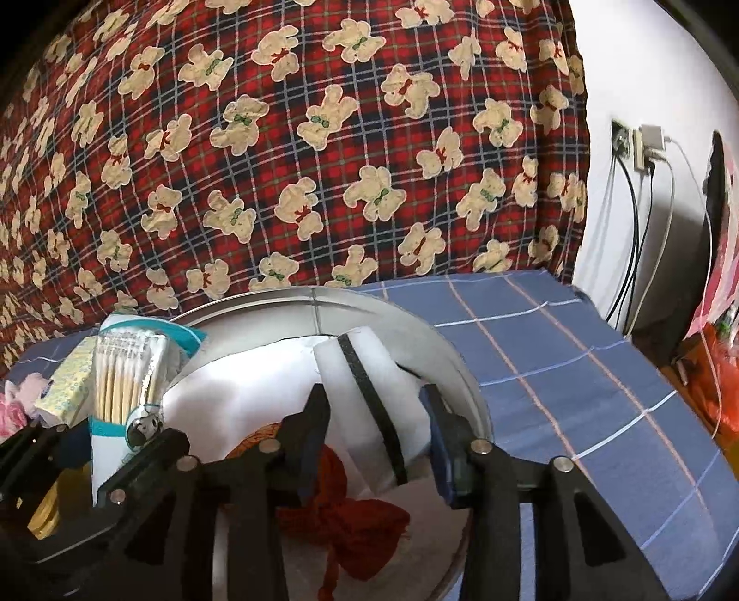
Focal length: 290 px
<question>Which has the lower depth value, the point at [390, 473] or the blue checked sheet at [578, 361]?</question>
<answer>The point at [390, 473]</answer>
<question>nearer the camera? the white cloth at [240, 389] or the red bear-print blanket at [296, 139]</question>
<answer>The white cloth</answer>
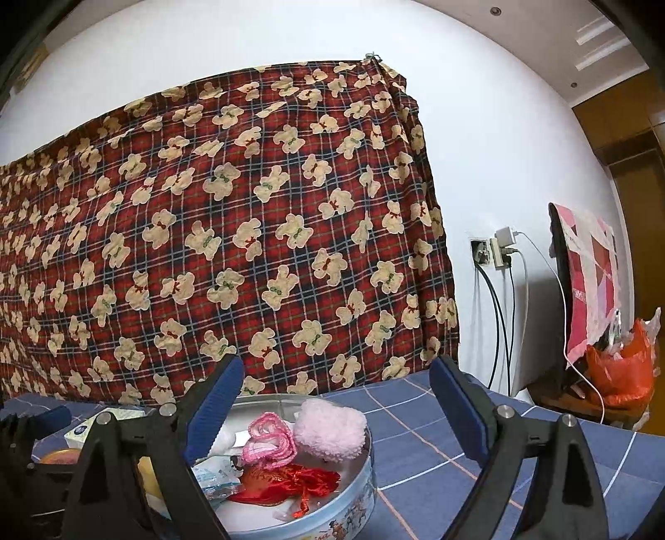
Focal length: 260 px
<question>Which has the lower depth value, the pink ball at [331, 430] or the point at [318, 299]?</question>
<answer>The pink ball at [331, 430]</answer>
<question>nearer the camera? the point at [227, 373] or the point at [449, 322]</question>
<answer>The point at [227, 373]</answer>
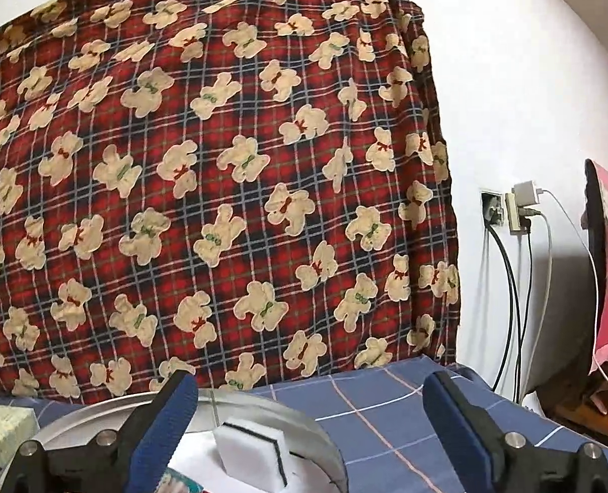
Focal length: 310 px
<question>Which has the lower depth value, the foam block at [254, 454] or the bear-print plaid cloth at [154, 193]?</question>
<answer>The foam block</answer>
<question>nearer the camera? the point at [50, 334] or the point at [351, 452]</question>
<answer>The point at [351, 452]</answer>
